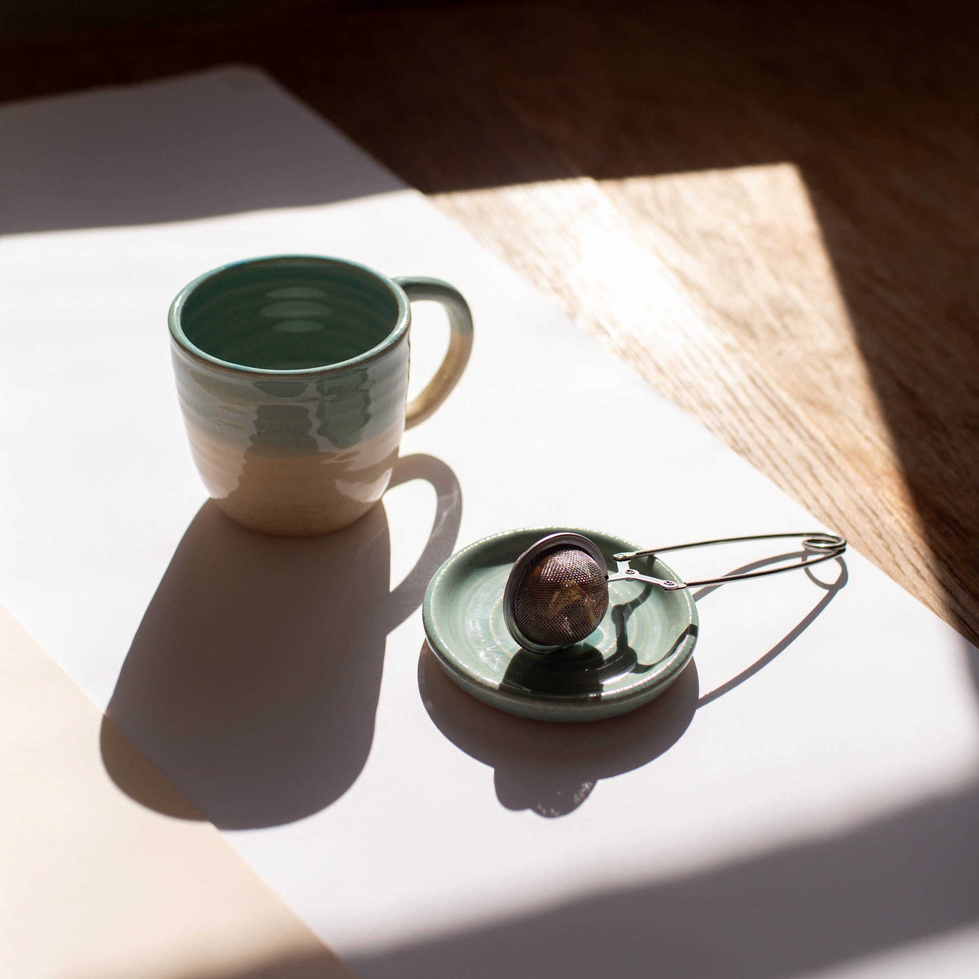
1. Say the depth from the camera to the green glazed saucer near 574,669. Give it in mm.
559 mm, roughly.
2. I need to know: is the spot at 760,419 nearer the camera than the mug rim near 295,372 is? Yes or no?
no
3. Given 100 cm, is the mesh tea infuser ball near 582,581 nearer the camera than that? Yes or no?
yes
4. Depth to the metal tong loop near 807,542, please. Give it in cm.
62.4 cm from the camera.
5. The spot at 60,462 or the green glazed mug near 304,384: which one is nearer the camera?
The green glazed mug near 304,384 is closer.
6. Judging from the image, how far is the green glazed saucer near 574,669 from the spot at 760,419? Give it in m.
Somewhere around 0.198 m.
